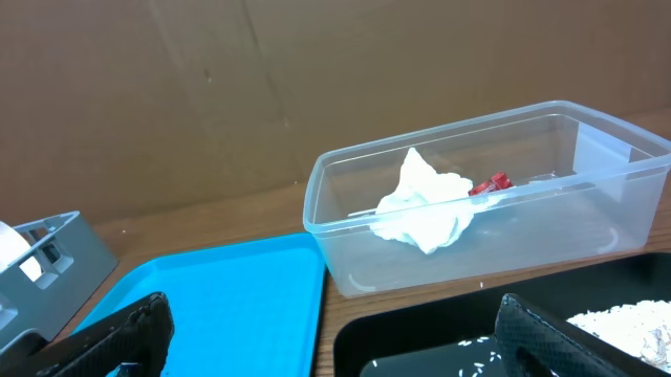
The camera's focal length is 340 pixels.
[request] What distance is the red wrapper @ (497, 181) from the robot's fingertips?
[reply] The gap is 0.350 m.
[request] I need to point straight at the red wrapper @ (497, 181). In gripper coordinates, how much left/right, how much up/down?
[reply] It's 0.186 m to the right and 0.084 m down.
